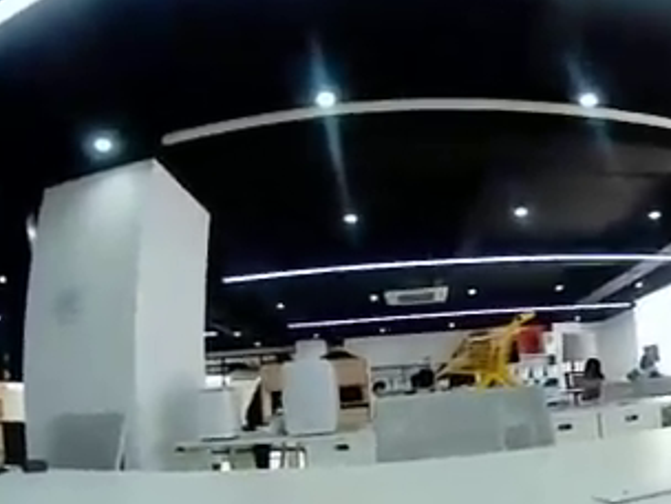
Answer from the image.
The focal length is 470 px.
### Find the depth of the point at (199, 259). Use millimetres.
About 3644 millimetres.

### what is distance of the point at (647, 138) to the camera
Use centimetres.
About 313.2 centimetres.

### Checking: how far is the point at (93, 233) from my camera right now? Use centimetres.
About 284.8 centimetres.

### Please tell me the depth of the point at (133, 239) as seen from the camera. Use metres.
About 2.788 metres.

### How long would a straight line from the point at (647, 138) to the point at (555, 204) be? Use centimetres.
About 141.6 centimetres.

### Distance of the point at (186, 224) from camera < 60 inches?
Nope.

